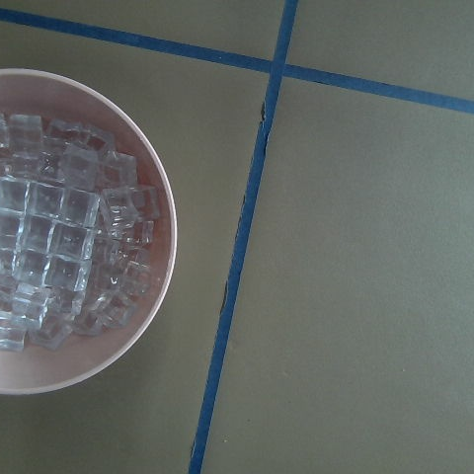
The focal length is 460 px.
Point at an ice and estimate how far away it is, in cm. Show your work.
Position in the image: (6, 331)
Opposite edges: (3, 349), (10, 312)
Size in pixels = √((10 - 3)² + (349 - 312)²) = 38 px
Physical size ≈ 2.7 cm
Distance from the camera = focal length · physical size / size in pixels = 460 · 2.7 / 38 = 32.7 cm
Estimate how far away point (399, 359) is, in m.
0.376
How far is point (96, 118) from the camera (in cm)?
31.8
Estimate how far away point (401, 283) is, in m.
0.375
